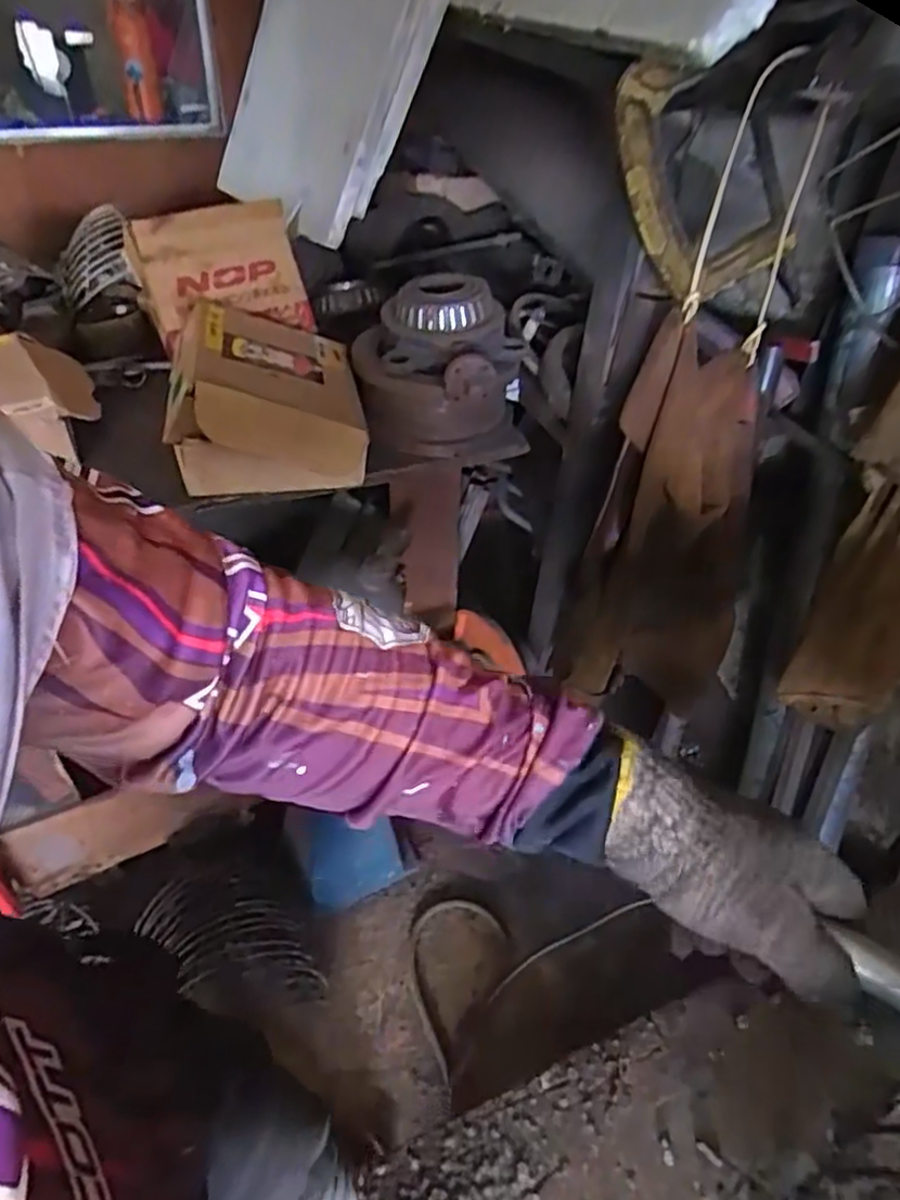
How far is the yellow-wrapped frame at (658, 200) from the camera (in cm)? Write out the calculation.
Edges: (651, 59), (705, 299)
Physical size ≈ 25.1 cm
Apparent size = √((705 − 651)² + (299 − 59)²) = 246 px
Focal length ≈ 730 px
Depth = focal length × physical size / apparent size = 730 × 25.1 / 246 = 74.5 cm
